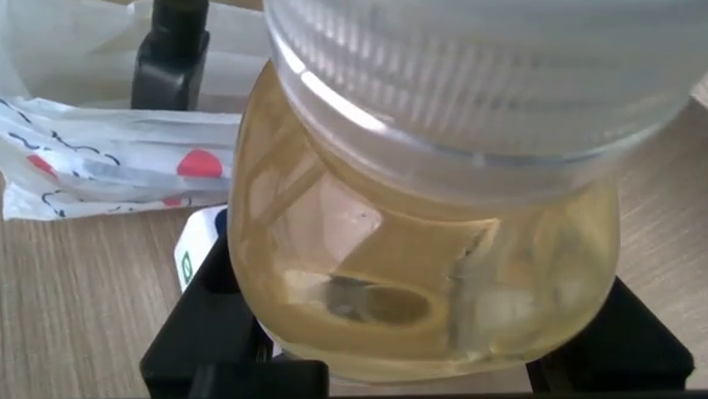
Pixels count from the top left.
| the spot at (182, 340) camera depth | 2.9 inches |
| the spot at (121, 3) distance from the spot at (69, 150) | 10.6 inches |
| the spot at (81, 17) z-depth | 12.2 inches |
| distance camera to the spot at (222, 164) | 10.3 inches |
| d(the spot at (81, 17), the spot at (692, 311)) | 21.5 inches |
